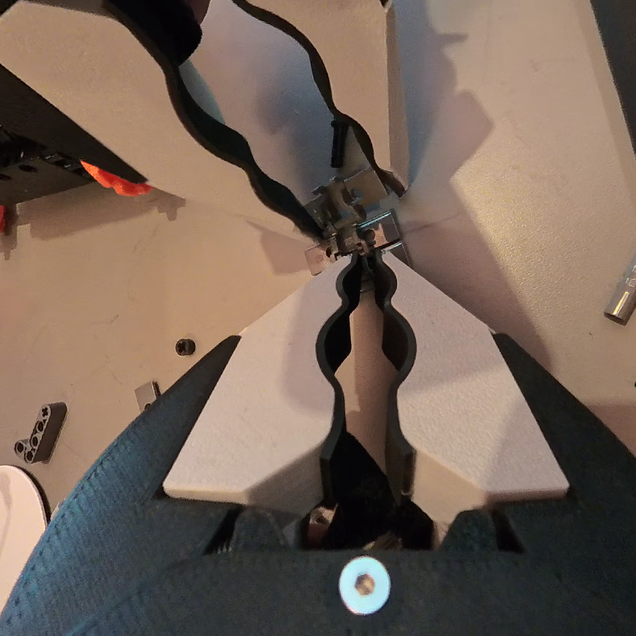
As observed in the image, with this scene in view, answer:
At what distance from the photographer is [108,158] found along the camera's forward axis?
107 millimetres

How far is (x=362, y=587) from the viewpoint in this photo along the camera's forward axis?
0.174ft

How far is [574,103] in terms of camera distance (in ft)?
0.409

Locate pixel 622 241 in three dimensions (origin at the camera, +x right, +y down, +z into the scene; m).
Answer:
(0.096, -0.024, 0.118)

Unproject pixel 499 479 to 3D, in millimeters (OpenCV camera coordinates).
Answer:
(29, 25, 63)

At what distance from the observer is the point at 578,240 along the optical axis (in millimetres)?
123

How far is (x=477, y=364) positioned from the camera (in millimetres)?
84

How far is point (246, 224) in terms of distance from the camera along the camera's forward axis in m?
0.181

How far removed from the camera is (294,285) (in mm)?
170

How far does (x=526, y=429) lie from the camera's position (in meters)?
0.070

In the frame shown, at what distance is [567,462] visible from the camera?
64 millimetres

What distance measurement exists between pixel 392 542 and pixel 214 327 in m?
0.111

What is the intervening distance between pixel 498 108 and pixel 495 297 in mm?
67

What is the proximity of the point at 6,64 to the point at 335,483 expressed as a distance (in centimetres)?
14.6

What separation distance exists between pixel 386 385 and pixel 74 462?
164 mm

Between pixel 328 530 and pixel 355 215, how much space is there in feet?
0.379

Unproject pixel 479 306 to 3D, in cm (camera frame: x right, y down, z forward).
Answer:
(5.7, -0.4, 13.7)

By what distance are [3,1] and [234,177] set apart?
5.3cm
